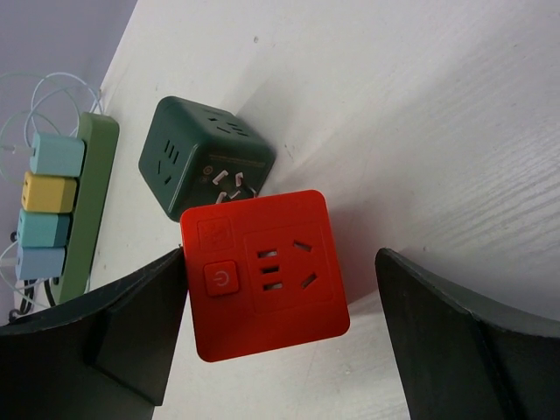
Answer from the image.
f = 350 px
Looking at the point at (233, 166) and the point at (494, 31), the one further back is the point at (233, 166).
Looking at the point at (535, 61) and the point at (187, 87), the one further back is the point at (187, 87).
From the lens, the point at (511, 171) is about 12.9 cm away.
The depth of the point at (218, 328) is 12.8 cm.
From the viewpoint of this photo, the point at (495, 44) is 13.4 cm away.
